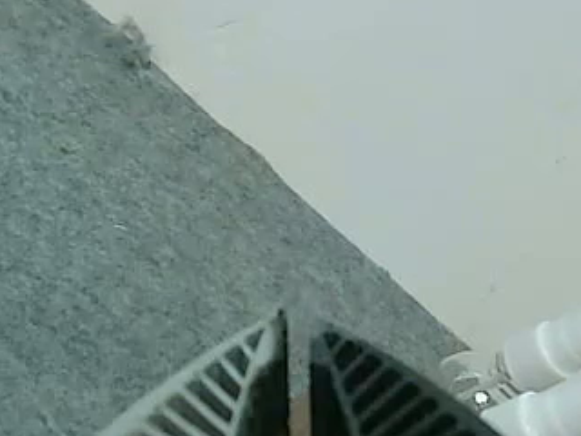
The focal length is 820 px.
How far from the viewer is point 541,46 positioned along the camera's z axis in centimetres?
43.5

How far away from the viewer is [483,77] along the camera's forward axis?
45.2cm

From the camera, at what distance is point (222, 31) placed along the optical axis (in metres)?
0.500

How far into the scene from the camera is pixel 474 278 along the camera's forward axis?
495 millimetres

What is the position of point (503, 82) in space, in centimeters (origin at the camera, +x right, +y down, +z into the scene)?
(11.9, -7.6, 44.9)

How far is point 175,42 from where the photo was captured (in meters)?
0.514

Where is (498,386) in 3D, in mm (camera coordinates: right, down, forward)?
(71, 58, 276)

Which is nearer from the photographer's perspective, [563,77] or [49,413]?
[49,413]

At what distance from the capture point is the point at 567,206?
46.0 centimetres

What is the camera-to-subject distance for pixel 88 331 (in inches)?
11.63

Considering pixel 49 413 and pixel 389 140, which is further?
pixel 389 140

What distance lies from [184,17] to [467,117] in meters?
0.181

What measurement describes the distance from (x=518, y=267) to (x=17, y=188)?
0.291m

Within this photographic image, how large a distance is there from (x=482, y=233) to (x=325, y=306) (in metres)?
0.135

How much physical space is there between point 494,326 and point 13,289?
0.309m

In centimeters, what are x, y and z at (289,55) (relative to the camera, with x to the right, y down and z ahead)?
(0.0, -9.7, 49.2)

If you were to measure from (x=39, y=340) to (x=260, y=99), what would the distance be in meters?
0.261

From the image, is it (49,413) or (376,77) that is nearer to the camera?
(49,413)

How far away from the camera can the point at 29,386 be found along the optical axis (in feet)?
0.879

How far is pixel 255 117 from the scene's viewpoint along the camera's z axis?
1.688 feet

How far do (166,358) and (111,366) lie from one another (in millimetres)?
25
